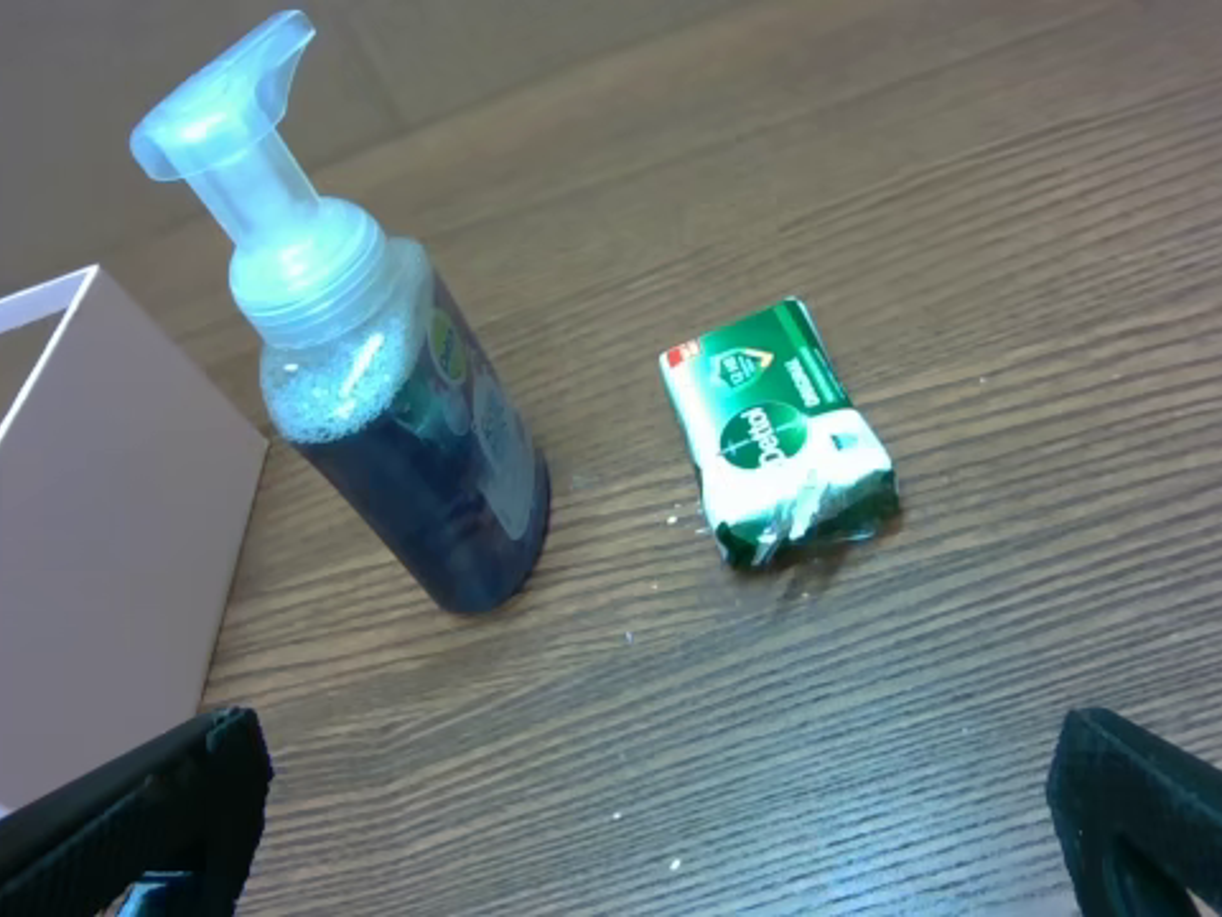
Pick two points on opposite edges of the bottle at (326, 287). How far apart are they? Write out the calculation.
Physical span ≈ 16.9 cm
Edges: (209, 68), (496, 605)
Span in the image = √((496 - 209)² + (605 - 68)²) = 609 px
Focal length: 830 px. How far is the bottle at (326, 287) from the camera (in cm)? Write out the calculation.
Distance from the camera = focal length × physical span / span in the image = 830 × 16.9 / 609 = 23.0 cm
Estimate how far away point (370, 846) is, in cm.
23.6
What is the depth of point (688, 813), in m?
0.216
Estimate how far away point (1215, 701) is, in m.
0.196
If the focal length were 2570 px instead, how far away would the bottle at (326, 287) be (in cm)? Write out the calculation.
Distance from the camera = focal length × physical span / span in the image = 2570 × 16.9 / 609 = 71.3 cm
